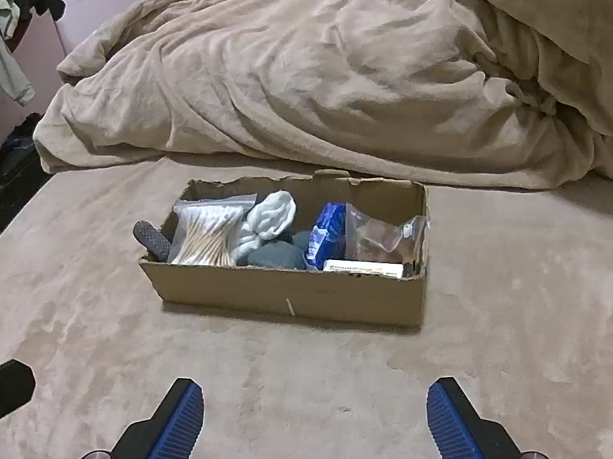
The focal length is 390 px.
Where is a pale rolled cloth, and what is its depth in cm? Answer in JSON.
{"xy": [267, 218], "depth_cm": 34.5}
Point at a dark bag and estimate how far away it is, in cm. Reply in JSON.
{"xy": [2, 180], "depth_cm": 110.2}
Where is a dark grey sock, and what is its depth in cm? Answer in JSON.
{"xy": [149, 238], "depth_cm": 34.7}
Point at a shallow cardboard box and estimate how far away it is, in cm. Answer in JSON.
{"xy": [289, 290], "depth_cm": 31.9}
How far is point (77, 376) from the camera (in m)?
0.336
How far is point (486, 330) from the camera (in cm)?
31.9
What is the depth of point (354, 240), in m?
0.337
